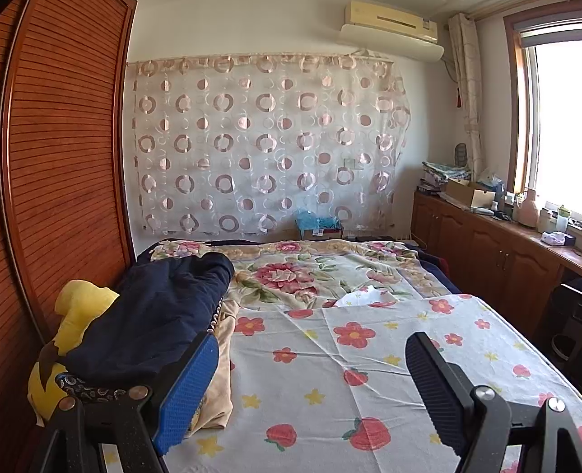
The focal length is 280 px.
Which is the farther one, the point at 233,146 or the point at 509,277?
the point at 233,146

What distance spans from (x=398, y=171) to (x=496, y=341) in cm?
205.3

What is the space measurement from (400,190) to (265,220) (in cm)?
117.2

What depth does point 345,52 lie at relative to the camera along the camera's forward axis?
1.889 meters

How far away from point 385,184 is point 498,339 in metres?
1.984

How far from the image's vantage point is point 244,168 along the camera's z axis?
2.101 metres

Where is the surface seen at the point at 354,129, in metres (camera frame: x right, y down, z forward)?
(0.490, -0.868, 2.082)

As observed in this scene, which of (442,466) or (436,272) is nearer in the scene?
(442,466)

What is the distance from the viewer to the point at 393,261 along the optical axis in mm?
1406

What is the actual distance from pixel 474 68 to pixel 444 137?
2.430ft

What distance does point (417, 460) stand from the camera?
0.199 m

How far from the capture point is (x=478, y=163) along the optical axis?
71.20 inches

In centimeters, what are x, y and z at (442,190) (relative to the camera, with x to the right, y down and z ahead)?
(117.9, -38.3, 193.7)

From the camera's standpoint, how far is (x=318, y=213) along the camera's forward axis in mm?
2263

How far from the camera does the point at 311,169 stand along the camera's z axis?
2161mm

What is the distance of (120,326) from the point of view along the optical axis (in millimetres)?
300

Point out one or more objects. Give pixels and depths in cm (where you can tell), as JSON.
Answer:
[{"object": "dark navy garment", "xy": [155, 316], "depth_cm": 31.2}, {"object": "wooden slatted wardrobe", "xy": [48, 185]}, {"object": "white flower-and-strawberry sheet", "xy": [363, 412], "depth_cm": 27.6}]

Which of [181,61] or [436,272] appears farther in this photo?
[181,61]
